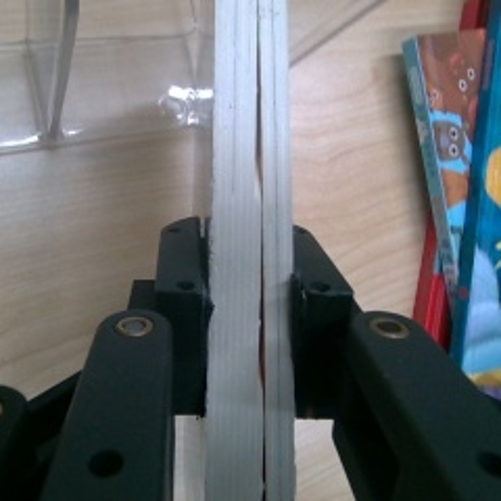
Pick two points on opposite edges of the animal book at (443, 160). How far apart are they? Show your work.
True span ≈ 13.8 cm
Opposite edges: (443, 34), (443, 276)
Span in pixels = 276 − 34 = 242 px
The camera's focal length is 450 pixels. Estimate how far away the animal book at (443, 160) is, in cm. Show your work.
Depth = focal length × true span / span in pixels = 450 × 13.8 / 242 = 25.7 cm
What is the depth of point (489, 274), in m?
0.253
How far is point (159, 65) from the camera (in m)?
0.224
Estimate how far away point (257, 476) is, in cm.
7.8
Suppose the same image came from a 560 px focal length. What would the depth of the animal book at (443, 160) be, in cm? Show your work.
Depth = focal length × true span / span in pixels = 560 × 13.8 / 242 = 31.9 cm
